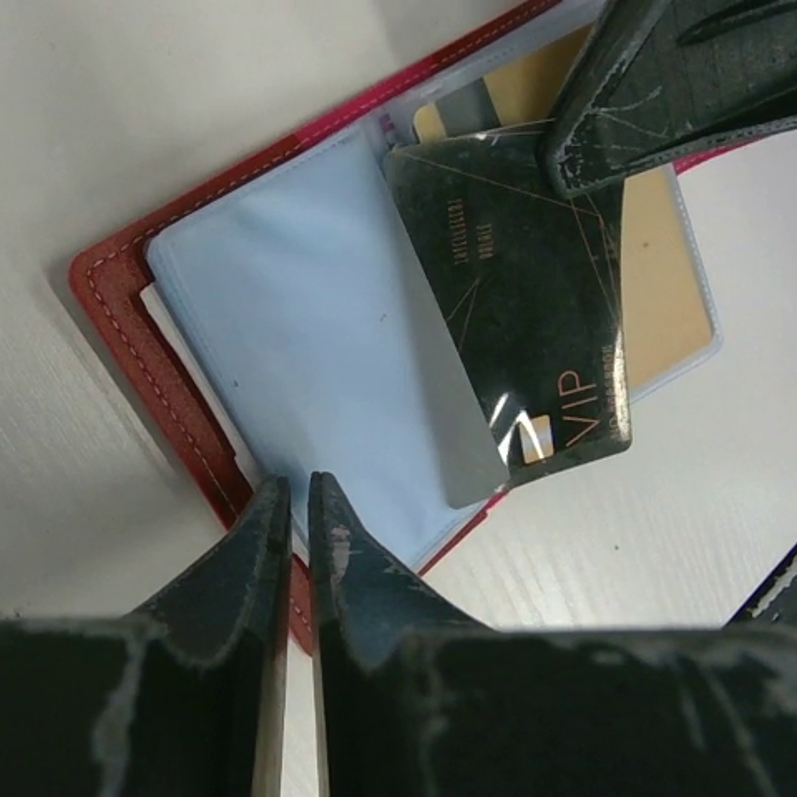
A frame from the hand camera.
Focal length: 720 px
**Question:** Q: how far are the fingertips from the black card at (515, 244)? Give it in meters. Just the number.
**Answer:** 0.072

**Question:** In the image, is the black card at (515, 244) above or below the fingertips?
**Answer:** above

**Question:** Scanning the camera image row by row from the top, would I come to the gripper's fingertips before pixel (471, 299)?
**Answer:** no

